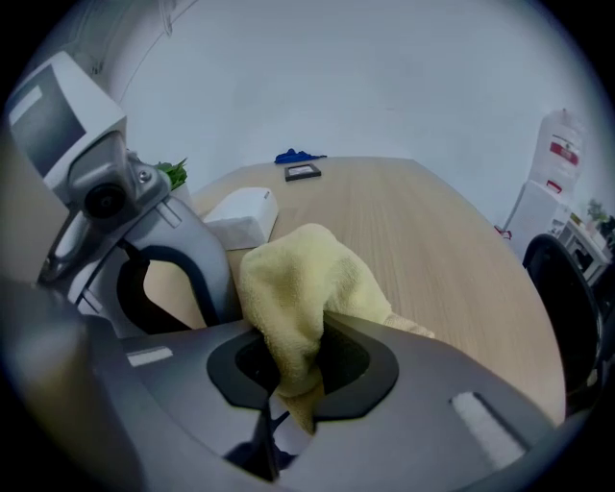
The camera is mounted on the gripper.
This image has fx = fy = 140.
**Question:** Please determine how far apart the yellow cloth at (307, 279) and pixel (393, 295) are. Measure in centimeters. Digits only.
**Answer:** 9.7

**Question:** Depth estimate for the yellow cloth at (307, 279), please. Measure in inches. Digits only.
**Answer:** 3.0

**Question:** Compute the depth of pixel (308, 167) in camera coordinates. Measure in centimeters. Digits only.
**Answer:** 48.0

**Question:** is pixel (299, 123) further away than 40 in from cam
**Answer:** No.

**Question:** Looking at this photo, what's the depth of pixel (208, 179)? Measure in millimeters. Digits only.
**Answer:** 930

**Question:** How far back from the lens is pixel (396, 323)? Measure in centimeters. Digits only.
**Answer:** 11.2

